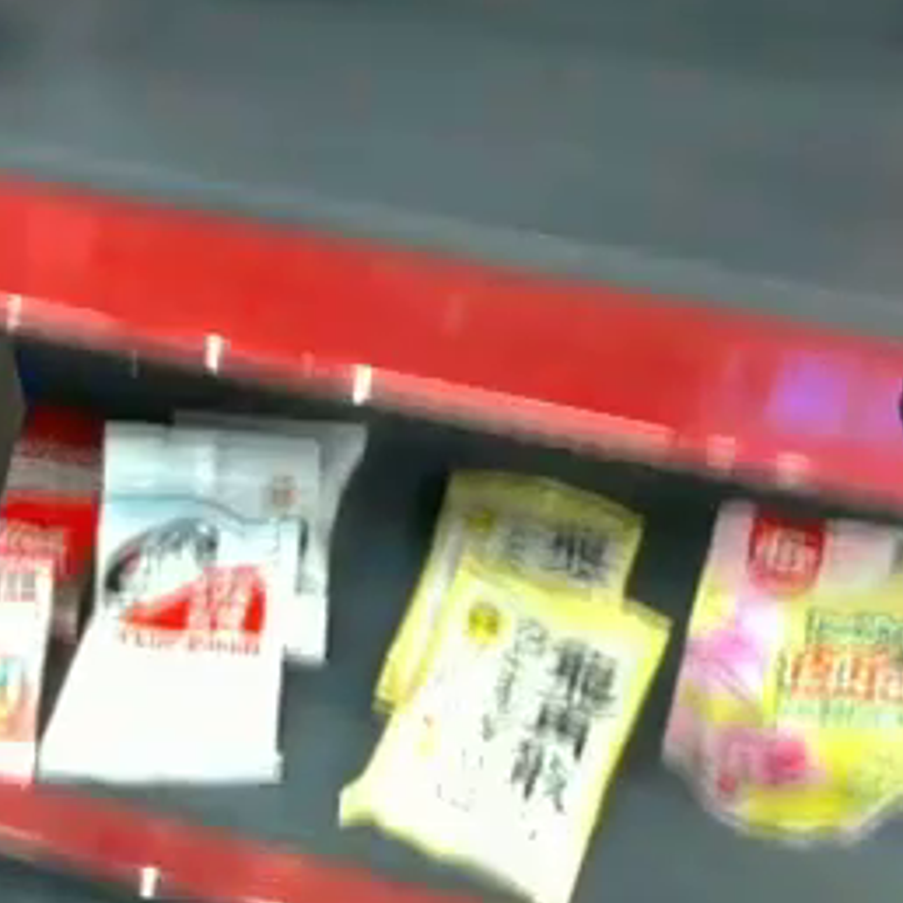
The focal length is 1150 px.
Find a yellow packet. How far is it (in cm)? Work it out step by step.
Location: (498, 750)
Endpoints: (425, 685), (613, 770)
Size in pixels = √((613 - 425)² + (770 - 685)²) = 206 px
True size ≈ 11.6 cm
Distance = focal length · true size / size in pixels = 1150 · 11.6 / 206 = 64.8 cm
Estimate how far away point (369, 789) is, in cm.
63.7
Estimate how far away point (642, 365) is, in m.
0.313
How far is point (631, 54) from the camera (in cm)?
41.1
